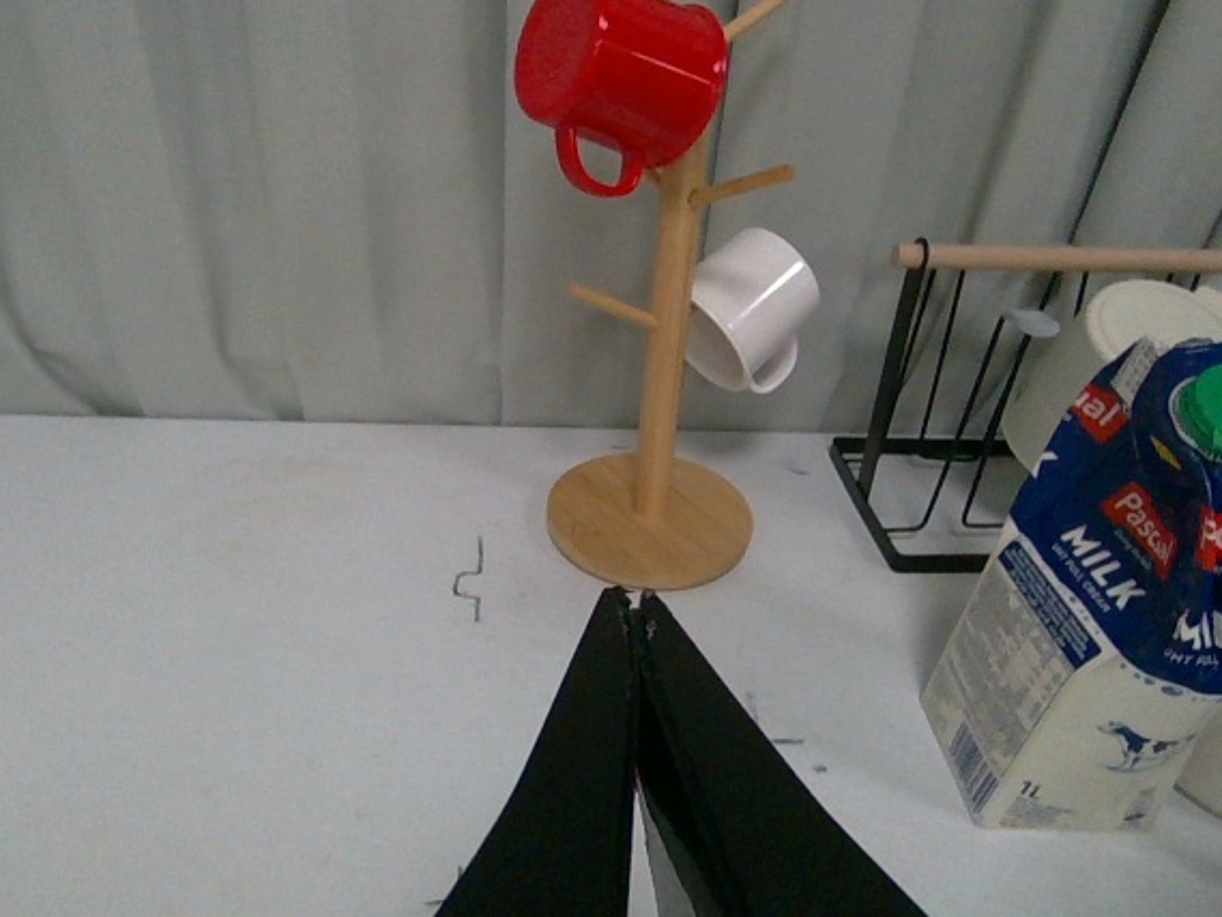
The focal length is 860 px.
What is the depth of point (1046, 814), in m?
0.35
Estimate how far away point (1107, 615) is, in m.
0.31
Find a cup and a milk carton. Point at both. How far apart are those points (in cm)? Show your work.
Cup: pixel (617, 63), depth ≈ 34.7 cm
Milk carton: pixel (1072, 692), depth ≈ 31.4 cm
Difference in the image plane ≈ 29.6 cm
Depth difference = 34.7 - 31.4 = 3.3 cm
Total distance = √(difference in the image plane² + depth difference²) = √(29.6² + 3.3²) = 29.8 cm
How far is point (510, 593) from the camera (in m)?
0.49
